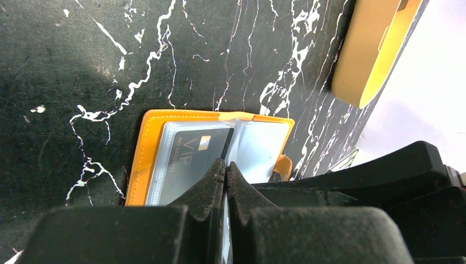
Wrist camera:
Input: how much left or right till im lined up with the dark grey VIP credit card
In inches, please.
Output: 0.7 inches left
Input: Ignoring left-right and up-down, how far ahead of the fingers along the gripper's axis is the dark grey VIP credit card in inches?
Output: 0.6 inches
